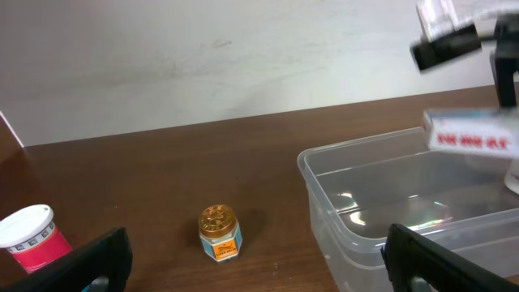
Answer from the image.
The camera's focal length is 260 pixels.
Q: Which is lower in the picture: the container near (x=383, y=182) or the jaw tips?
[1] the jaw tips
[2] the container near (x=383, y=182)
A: 1
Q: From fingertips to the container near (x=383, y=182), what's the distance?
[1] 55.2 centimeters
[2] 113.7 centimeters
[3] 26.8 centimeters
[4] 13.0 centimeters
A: 3
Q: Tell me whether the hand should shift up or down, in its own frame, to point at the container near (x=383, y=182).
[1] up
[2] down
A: 2
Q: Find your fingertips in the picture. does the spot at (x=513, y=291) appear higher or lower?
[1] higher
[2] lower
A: 2
